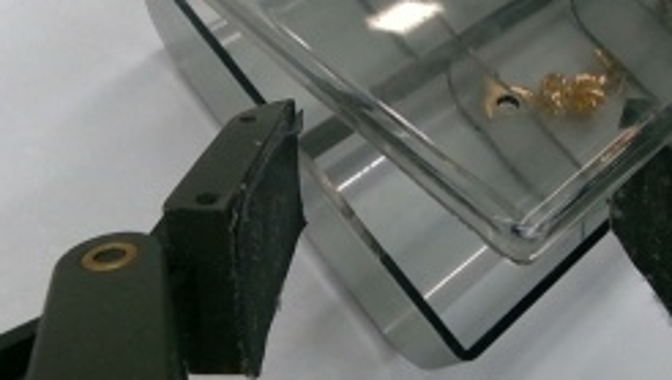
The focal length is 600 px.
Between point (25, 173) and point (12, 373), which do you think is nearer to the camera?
point (12, 373)

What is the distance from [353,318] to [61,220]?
7.9 cm

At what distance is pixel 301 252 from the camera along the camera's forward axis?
6.39 inches

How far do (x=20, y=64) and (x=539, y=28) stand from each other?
159 millimetres

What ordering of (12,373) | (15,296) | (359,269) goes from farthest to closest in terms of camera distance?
(15,296) > (359,269) > (12,373)

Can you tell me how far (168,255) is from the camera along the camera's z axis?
0.258 feet

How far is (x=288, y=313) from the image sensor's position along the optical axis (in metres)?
0.157

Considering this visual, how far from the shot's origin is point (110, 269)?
73mm

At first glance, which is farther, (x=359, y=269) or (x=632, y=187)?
(x=359, y=269)

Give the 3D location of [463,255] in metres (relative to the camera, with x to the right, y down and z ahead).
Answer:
(0.035, 0.018, 0.164)

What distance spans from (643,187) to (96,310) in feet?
0.259

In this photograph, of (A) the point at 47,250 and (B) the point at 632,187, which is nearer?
(B) the point at 632,187

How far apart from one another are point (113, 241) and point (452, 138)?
0.114 m

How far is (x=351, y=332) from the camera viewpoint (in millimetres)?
156

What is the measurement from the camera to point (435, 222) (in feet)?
0.545

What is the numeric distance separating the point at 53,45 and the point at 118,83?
2.4cm

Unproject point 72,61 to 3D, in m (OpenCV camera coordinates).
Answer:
(-0.076, -0.038, 0.178)

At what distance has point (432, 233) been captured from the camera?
165 millimetres

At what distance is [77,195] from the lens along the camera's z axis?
16.4 centimetres

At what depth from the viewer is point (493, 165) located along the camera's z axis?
16.9 centimetres

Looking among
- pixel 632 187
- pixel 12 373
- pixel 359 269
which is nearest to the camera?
pixel 12 373

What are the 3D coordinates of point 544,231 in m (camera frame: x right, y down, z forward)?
(0.030, 0.006, 0.082)

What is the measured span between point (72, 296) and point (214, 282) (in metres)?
0.016
